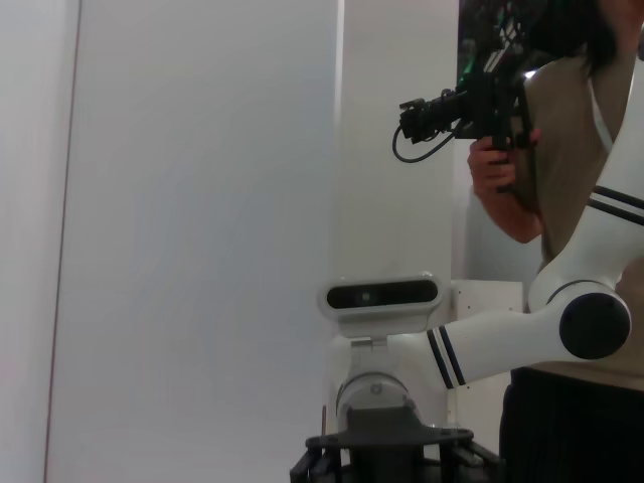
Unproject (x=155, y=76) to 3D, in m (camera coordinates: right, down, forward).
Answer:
(-0.233, -0.245, 0.900)

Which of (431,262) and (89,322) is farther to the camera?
(431,262)

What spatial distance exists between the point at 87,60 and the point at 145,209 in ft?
0.782

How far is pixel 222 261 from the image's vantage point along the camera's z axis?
86.5cm

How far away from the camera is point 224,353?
84.9 centimetres

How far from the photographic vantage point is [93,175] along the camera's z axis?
88.1 centimetres

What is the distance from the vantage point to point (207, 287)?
86.0cm

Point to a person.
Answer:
(573, 121)

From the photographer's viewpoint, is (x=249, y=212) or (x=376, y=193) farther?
(x=376, y=193)

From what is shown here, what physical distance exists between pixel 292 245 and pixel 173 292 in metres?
0.179

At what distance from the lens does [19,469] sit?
772 millimetres

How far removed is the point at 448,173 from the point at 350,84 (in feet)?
1.409

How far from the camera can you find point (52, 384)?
84.3cm

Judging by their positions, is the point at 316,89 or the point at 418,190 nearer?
the point at 316,89

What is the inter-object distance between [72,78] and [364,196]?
1179 mm

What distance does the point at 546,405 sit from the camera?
0.991m

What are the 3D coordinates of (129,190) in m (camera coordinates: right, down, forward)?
(-0.265, -0.077, 0.878)

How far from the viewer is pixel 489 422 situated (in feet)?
6.439
